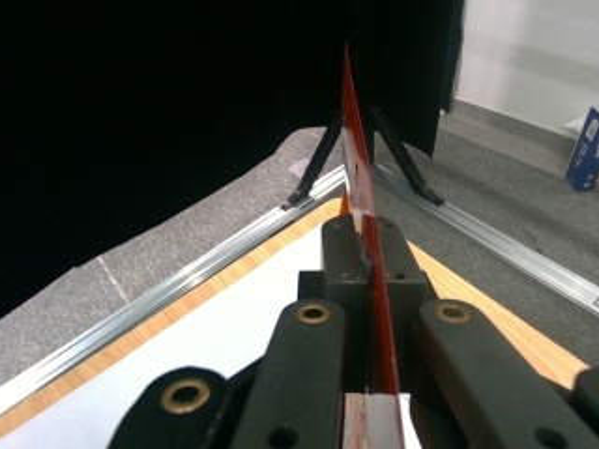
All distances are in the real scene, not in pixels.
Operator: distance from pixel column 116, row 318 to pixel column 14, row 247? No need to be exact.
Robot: ~35 cm.
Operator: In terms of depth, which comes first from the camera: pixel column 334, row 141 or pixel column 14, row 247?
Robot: Pixel column 14, row 247.
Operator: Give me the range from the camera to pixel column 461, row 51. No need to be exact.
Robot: ~160 cm.
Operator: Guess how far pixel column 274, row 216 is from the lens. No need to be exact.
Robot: ~148 cm.
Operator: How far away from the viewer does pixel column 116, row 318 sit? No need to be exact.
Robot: ~127 cm.
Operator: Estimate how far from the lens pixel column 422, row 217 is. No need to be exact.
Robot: ~137 cm.
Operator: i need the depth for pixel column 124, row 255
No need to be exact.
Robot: ~146 cm.
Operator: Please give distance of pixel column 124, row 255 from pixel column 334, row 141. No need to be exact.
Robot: ~85 cm.
